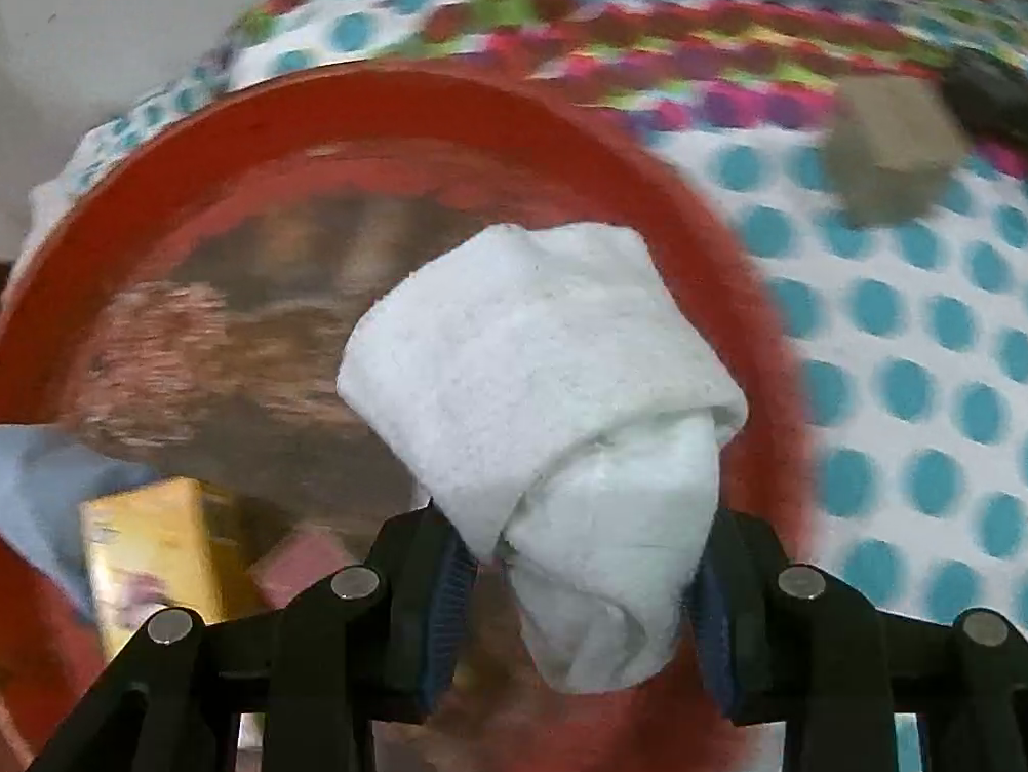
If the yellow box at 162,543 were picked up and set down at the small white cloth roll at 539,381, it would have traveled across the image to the right.
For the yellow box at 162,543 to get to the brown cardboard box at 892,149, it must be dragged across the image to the right.
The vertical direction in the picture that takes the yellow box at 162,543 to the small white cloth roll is up.
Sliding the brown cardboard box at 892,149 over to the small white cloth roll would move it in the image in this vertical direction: down.
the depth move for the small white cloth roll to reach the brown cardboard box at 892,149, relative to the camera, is farther
